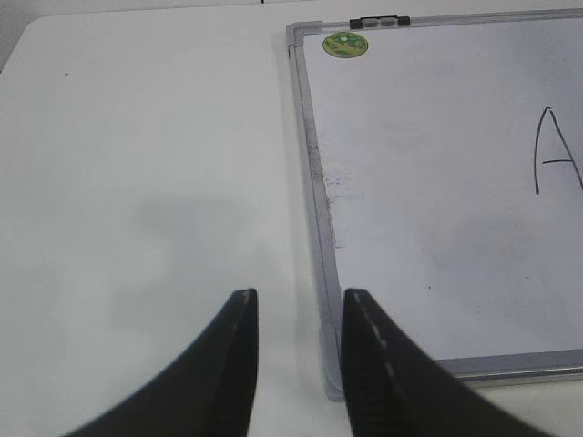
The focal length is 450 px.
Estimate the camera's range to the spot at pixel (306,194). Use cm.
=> 39.6
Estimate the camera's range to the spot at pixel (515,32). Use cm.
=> 54.0
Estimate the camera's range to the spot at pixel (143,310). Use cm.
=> 33.3
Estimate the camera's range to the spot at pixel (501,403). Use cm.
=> 28.4
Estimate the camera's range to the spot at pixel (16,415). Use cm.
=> 28.8
